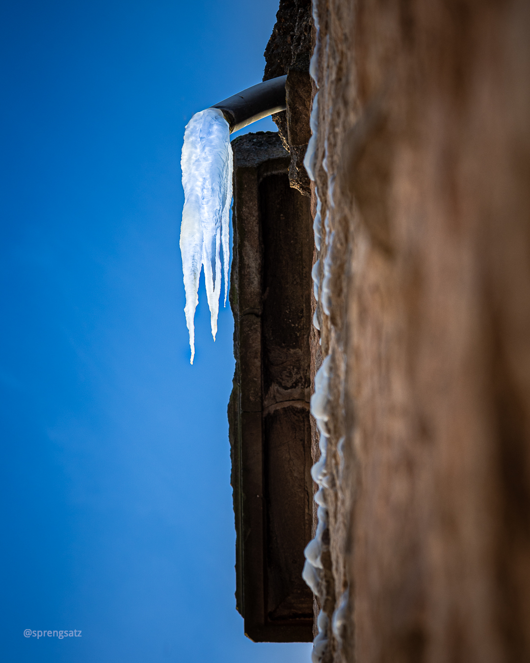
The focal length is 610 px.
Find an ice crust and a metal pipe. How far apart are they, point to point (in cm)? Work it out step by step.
Ice crust: pixel (206, 211), depth ≈ 134.1 cm
Metal pipe: pixel (253, 102), depth ≈ 137.9 cm
Offset in the image plane ≈ 27.5 cm
Depth offset = 137.9 - 134.1 = 3.8 cm
Distance = √(offset in the image plane² + depth offset²) = √(27.5² + 3.8²) = 27.8 cm
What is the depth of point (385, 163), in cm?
54.7
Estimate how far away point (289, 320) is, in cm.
165.5
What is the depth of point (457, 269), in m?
0.49
